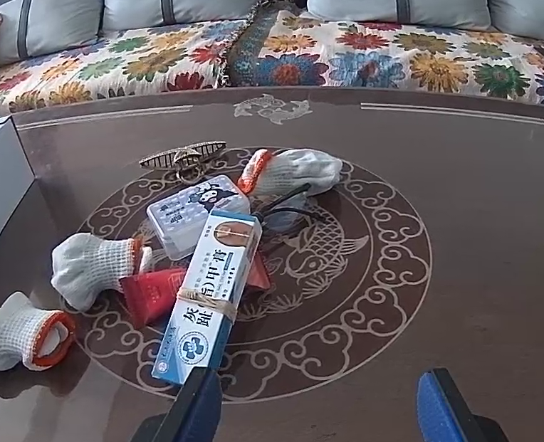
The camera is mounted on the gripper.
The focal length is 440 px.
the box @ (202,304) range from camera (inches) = 12.5
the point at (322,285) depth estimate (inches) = 14.7
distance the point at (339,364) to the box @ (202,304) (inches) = 4.4
